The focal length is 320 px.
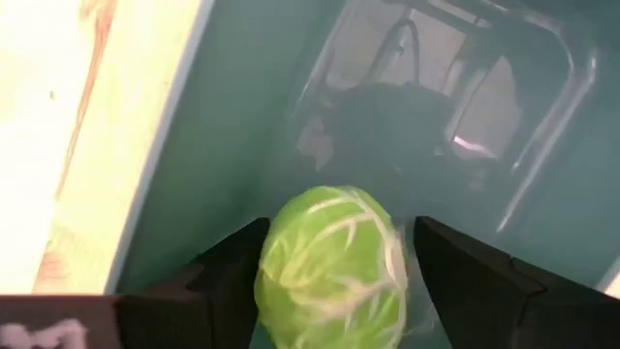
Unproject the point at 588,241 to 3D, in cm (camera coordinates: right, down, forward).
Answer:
(9.7, 2.3, 10.8)

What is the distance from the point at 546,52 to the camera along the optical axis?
98mm

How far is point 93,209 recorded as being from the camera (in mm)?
131

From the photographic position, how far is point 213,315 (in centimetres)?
6.0

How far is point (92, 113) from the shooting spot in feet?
0.405

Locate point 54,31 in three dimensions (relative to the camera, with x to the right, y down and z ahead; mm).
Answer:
(-98, -55, 119)

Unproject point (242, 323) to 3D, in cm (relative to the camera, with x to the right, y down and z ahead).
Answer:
(-1.7, 3.6, 7.7)

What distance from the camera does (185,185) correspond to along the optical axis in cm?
12.2

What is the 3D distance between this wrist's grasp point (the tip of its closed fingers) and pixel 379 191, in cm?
1.9

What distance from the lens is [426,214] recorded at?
4.41 inches

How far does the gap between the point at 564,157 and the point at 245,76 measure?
4.44 inches

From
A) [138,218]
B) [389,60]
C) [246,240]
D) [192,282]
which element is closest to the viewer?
[192,282]

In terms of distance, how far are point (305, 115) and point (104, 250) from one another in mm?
105

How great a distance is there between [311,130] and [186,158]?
5.0cm

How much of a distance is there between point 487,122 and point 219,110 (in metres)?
0.094

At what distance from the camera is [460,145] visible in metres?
0.106

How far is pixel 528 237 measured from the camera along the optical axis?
110mm

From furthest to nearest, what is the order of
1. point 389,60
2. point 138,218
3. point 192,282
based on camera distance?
point 138,218 → point 389,60 → point 192,282

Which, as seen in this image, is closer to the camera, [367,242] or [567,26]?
[367,242]

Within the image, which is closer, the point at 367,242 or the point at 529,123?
the point at 367,242

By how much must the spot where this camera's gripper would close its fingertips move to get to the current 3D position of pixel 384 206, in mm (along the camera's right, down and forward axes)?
(16, -8, 4)

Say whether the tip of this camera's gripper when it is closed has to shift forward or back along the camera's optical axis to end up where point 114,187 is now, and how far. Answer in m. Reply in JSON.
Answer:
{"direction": "forward", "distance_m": 0.019}

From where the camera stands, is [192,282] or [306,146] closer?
[192,282]

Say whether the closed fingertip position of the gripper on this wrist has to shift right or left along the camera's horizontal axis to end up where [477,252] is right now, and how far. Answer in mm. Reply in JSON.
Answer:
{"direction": "right", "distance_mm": 29}

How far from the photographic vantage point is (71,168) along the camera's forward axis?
0.129 metres

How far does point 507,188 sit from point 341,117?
0.204ft
